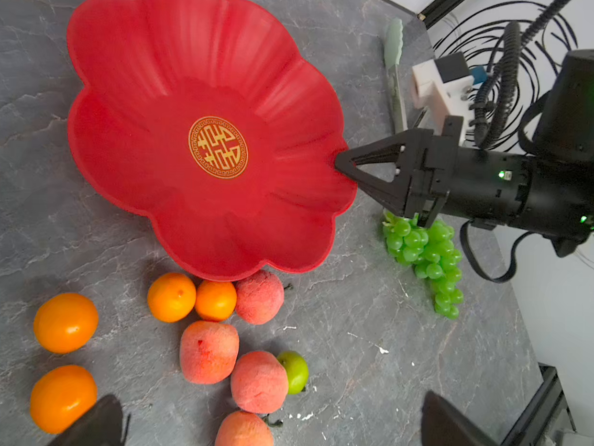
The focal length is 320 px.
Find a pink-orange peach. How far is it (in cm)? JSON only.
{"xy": [207, 339], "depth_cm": 22.0}
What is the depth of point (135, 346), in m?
0.225
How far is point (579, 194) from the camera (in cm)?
23.7
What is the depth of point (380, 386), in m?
0.350
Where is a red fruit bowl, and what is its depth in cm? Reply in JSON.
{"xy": [207, 117], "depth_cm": 30.2}
